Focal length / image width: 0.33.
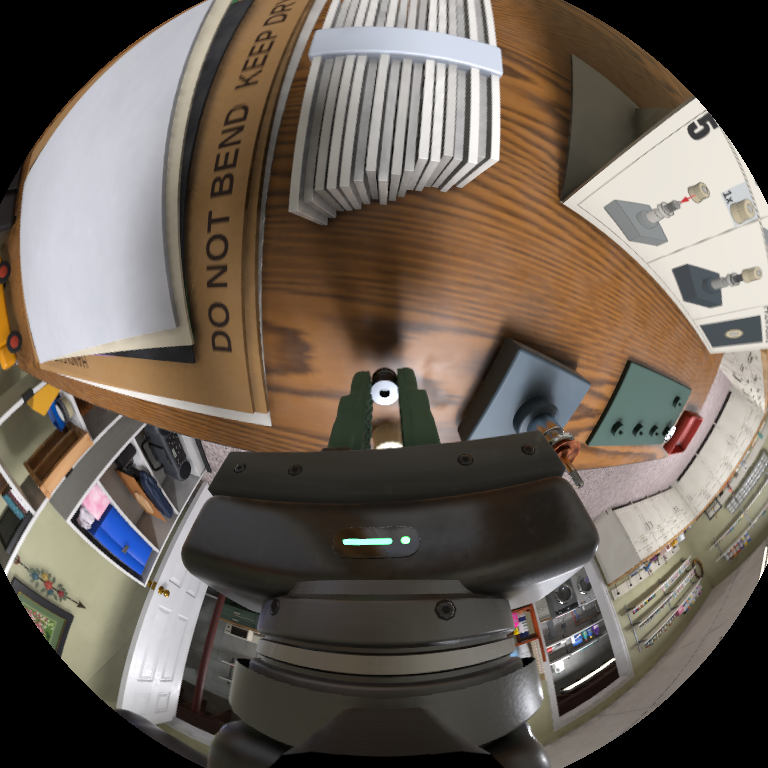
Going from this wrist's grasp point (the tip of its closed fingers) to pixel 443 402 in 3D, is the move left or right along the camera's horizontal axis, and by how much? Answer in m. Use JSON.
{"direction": "right", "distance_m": 0.047}

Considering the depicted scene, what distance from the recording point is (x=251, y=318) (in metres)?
0.159

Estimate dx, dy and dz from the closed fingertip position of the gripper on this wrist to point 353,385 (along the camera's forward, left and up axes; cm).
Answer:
(-2.0, 1.8, -0.1)

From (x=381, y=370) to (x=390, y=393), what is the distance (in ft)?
0.058

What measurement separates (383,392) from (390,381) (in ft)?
0.062

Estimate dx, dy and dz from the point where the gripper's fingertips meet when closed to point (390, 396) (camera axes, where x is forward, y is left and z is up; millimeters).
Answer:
(-10, -3, -8)

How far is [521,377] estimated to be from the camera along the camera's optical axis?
0.161 meters

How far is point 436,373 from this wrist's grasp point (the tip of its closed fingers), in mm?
47

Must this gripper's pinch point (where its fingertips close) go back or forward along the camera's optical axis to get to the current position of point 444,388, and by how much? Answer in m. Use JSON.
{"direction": "forward", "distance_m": 0.031}

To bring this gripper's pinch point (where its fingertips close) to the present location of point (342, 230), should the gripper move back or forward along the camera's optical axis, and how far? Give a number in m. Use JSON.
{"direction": "back", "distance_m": 0.024}

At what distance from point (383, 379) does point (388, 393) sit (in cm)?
1.8

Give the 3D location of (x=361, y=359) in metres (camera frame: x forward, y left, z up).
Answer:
(0.183, 0.016, 0.018)

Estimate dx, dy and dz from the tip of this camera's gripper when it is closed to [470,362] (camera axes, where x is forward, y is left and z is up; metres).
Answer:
(0.020, -0.065, 0.016)

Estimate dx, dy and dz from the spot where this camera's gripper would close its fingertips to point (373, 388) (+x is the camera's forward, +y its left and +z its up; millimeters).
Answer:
(-13, 7, -3)

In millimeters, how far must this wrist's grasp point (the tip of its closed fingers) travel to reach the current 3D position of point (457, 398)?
70

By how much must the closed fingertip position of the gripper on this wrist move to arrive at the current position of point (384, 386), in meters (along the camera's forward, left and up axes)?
(-0.013, 0.000, -0.002)

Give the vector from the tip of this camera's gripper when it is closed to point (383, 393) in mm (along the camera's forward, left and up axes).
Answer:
(2, 1, -7)

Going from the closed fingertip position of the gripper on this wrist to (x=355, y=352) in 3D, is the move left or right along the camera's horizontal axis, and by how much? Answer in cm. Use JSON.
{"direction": "left", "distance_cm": 2.1}

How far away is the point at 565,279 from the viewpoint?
149mm

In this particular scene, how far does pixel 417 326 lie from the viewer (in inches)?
6.75
